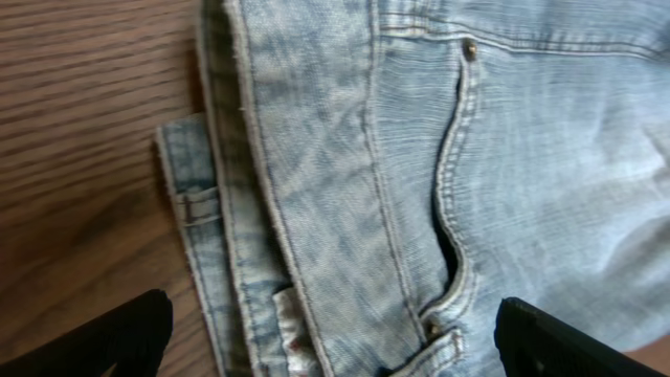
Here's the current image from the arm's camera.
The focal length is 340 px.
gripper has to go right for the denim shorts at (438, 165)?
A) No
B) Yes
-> B
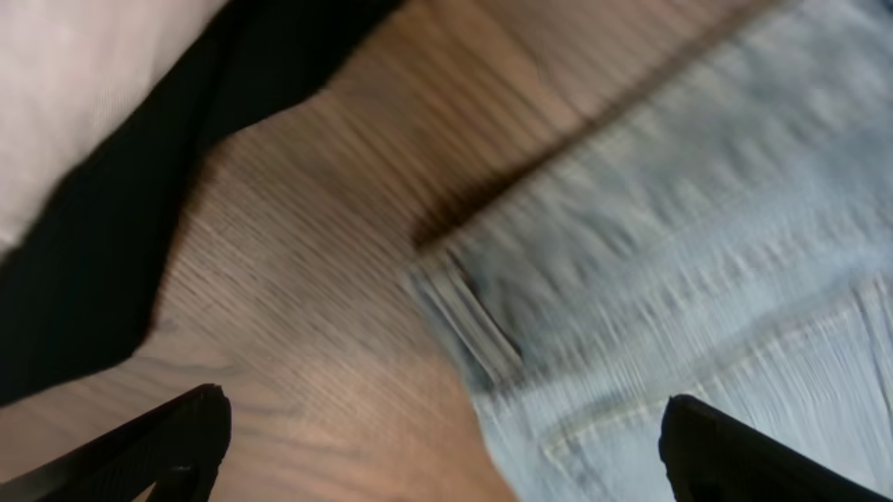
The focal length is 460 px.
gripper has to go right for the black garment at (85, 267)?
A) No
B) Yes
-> A
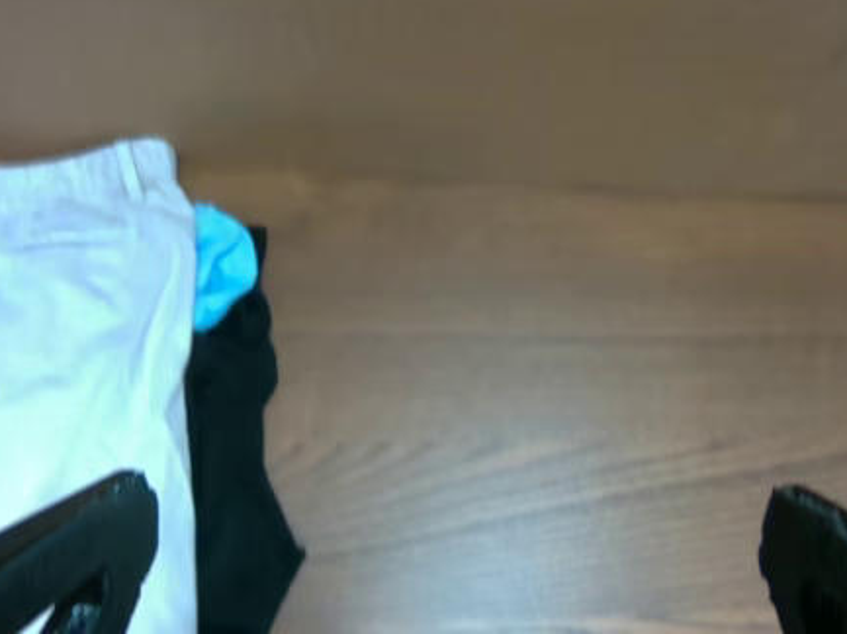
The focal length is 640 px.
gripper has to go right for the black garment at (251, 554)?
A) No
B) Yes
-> A
